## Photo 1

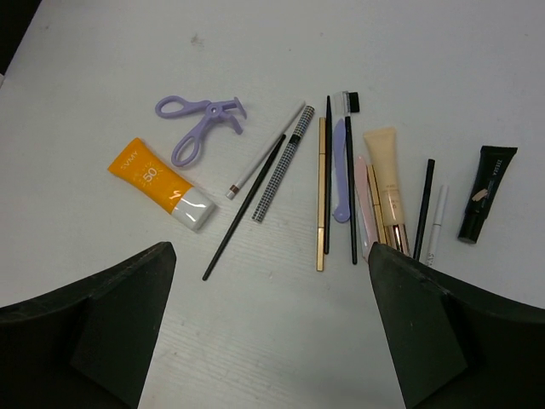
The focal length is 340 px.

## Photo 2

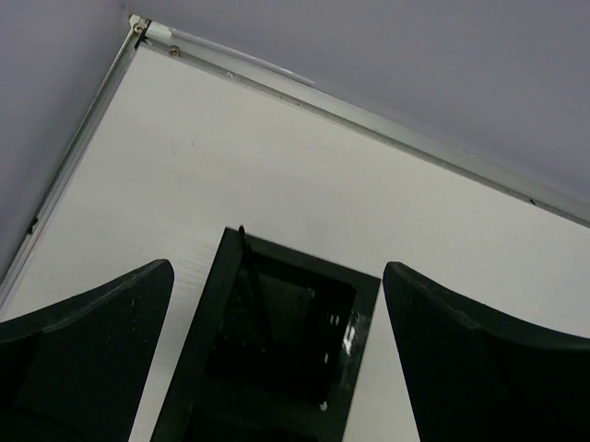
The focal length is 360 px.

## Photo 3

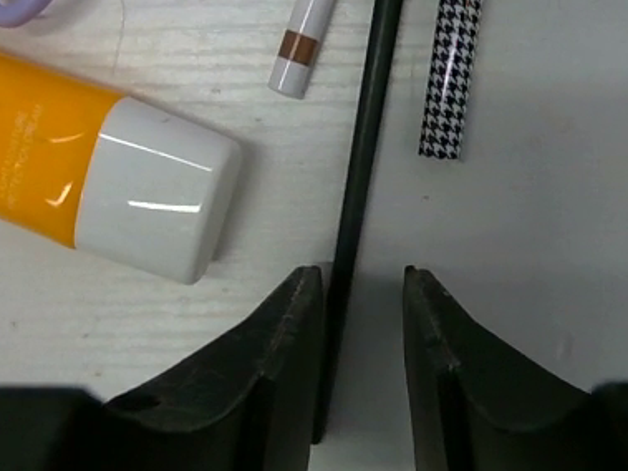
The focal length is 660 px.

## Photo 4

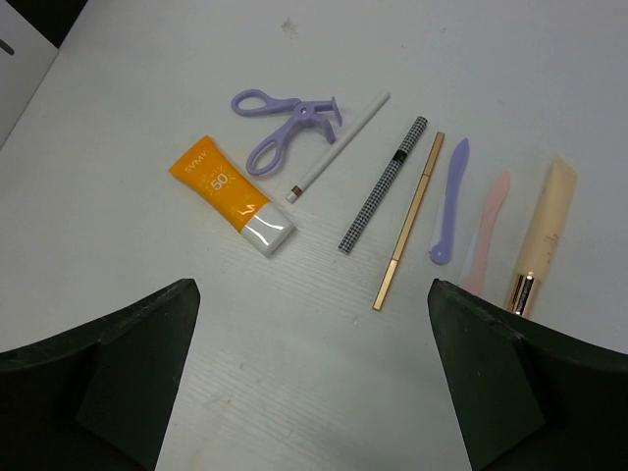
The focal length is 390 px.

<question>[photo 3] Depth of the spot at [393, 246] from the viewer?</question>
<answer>149 mm</answer>
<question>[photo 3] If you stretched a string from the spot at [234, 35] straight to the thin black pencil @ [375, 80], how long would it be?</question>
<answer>33 mm</answer>
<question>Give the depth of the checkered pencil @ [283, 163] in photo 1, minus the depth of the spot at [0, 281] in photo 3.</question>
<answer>165 mm</answer>
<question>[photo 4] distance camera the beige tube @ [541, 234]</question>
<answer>275 mm</answer>
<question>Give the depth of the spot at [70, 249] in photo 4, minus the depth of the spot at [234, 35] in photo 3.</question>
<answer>187 mm</answer>
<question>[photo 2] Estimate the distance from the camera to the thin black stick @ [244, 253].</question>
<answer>221 mm</answer>
